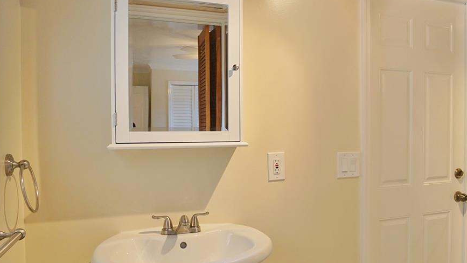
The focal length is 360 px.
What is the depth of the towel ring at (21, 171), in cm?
113.7
